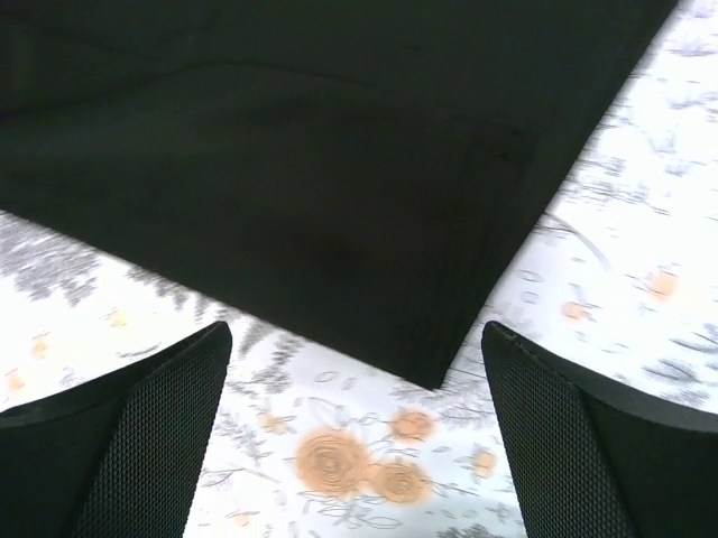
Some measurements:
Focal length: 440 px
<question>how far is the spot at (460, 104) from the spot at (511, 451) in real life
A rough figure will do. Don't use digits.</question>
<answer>Fifteen centimetres.</answer>
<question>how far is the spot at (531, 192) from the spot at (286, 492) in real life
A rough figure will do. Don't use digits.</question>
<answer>Twenty-three centimetres.</answer>
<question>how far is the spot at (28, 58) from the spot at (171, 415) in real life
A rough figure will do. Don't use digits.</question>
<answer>Twenty-four centimetres.</answer>
